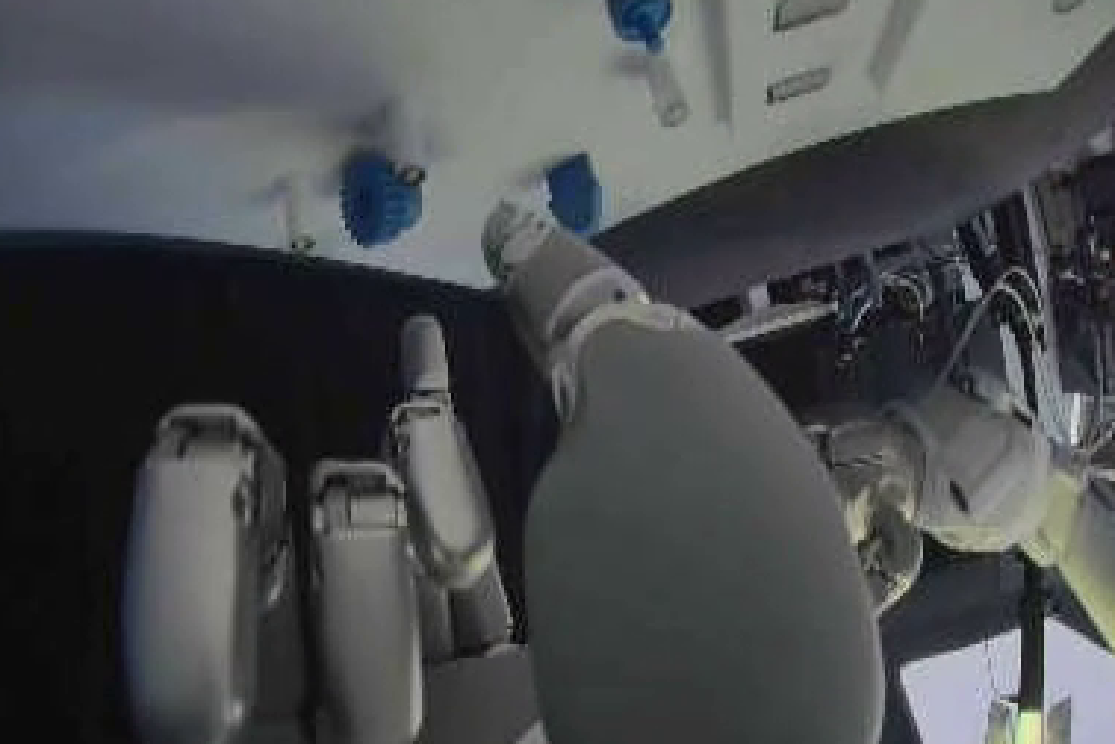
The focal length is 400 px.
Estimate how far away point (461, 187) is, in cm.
14.7
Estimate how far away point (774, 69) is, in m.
0.093
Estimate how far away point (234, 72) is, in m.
0.065
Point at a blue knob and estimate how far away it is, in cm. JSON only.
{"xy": [381, 202], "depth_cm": 10.8}
